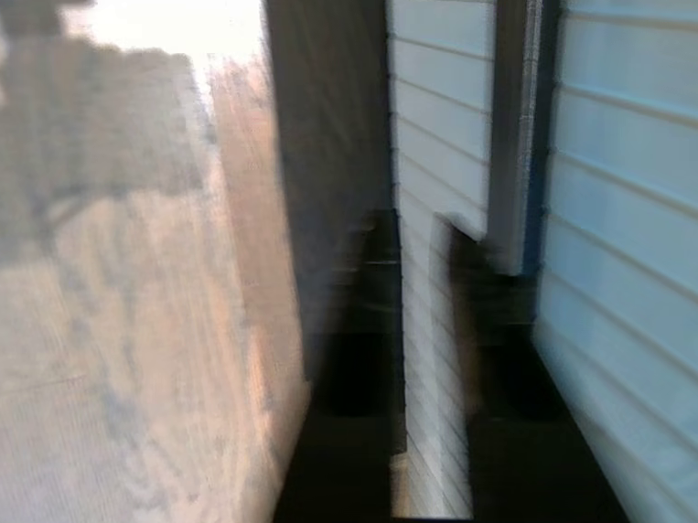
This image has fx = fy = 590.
### camera to point 603,71 distance pls
Around 16.5 cm.

### I'm trying to tell which is farther from the camera, point 258,464 or the handle bar @ 521,73.
That's point 258,464.

### Straight-line distance, the handle bar @ 521,73 to point 603,71?
Roughly 2.8 cm.

